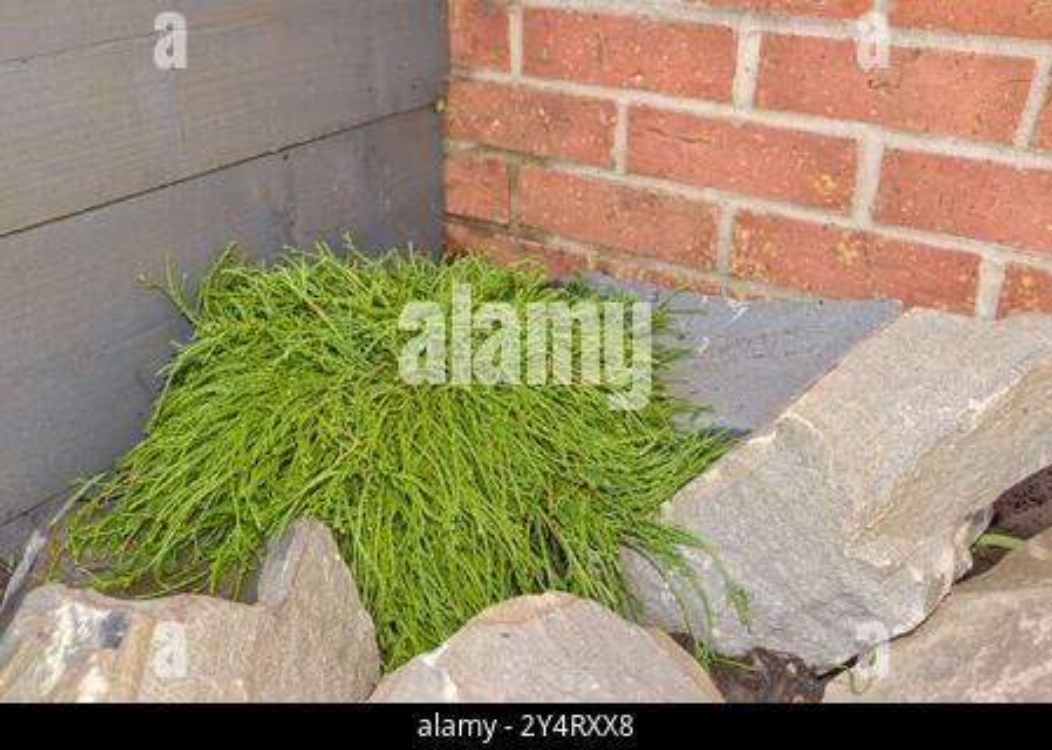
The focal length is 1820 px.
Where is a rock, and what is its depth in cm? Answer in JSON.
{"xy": [551, 659], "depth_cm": 111.6}
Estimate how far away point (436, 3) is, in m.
1.596
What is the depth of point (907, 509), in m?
1.228
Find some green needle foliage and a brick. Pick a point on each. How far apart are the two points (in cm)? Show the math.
Green needle foliage: at (383, 453), depth ≈ 125.0 cm
Brick: at (896, 87), depth ≈ 140.6 cm
Offset in the image plane ≈ 47.3 cm
Depth offset = 140.6 − 125.0 = 15.6 cm
Distance = √(offset in the image plane² + depth offset²) = √(47.3² + 15.6²) = 49.8 cm
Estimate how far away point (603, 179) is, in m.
1.583
